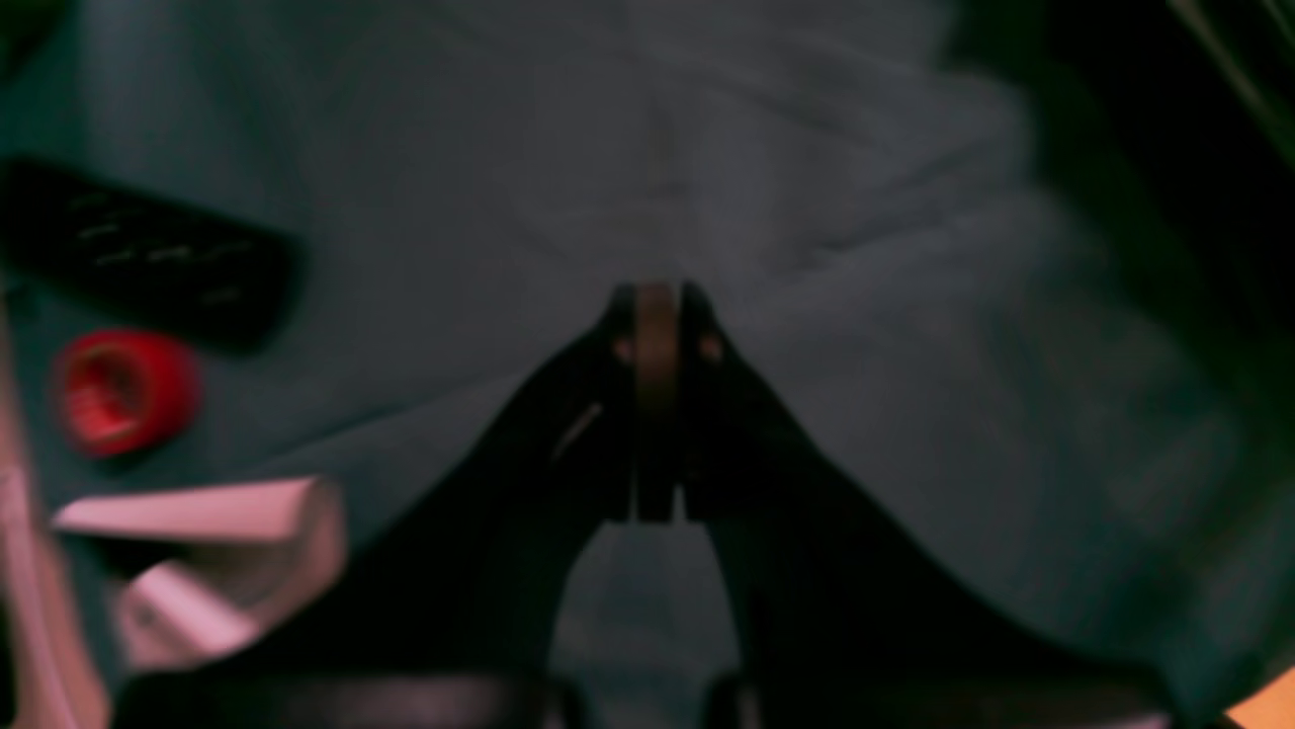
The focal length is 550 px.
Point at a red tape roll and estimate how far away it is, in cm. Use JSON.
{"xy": [127, 371], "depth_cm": 20.5}
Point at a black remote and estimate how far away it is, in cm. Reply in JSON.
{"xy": [190, 271], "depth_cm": 19.4}
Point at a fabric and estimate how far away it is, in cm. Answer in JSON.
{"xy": [514, 153], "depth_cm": 18.9}
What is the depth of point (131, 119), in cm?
21.1
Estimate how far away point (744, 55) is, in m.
0.18
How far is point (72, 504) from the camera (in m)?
0.22
